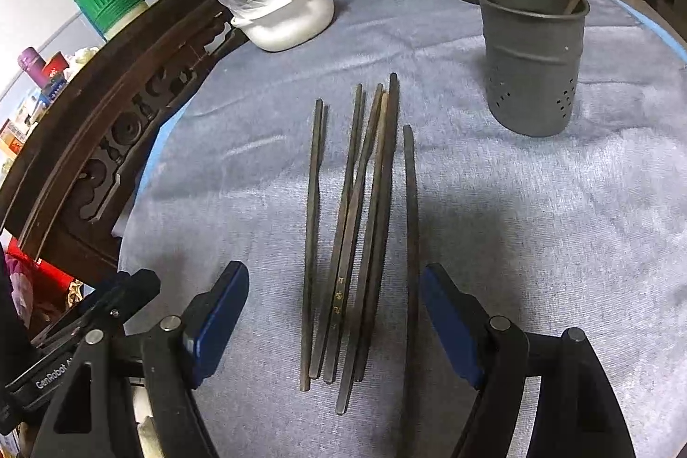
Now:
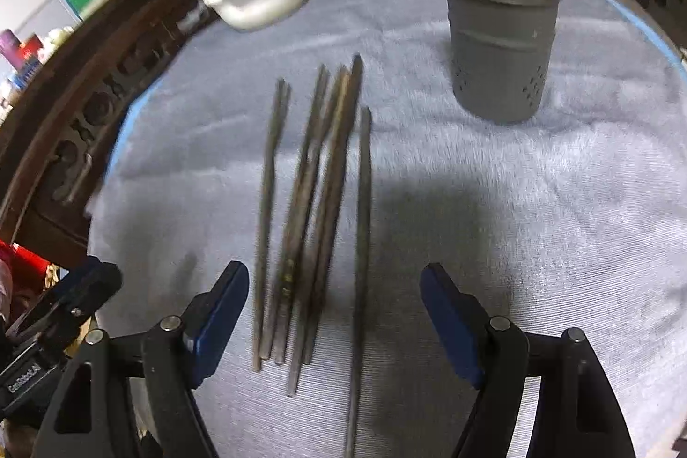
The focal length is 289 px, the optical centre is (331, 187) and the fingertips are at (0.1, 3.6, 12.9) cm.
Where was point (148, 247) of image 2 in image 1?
[185, 266]
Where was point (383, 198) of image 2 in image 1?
[429, 214]
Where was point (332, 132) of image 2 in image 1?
[376, 150]
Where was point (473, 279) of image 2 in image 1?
[519, 289]
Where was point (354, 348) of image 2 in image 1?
[405, 363]
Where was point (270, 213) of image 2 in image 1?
[316, 232]
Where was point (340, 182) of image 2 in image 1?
[387, 200]
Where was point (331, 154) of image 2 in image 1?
[377, 172]
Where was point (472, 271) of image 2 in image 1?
[518, 281]
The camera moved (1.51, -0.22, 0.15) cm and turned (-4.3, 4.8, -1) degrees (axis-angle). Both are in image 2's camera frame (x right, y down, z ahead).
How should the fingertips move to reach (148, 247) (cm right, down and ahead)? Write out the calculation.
Same point in image 1: (185, 266)
Lens distortion: too large to triangulate
Estimated depth ~ 22.5 cm
Right of the camera ~ -17.0 cm
Down from the camera ~ 5.6 cm
Offset = (right, down, depth) - fingertips = (-17.0, 5.6, 22.5) - (0.1, 3.6, 12.9) = (-17.1, 2.0, 9.6) cm
Would the fingertips close on that exact spot? no
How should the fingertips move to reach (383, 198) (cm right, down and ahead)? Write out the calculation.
Same point in image 1: (429, 214)
Lens distortion: too large to triangulate
Estimated depth ~ 17.9 cm
Right of the camera = (x - centre x) * depth / focal length = (383 - 331) * 17.9 / 289 = 3.2 cm
Down from the camera = (y - centre y) * depth / focal length = (198 - 187) * 17.9 / 289 = 0.7 cm
Offset = (right, down, depth) - fingertips = (3.2, 0.7, 17.9) - (0.1, 3.6, 12.9) = (3.1, -2.9, 5.0) cm
Would the fingertips close on that exact spot? no
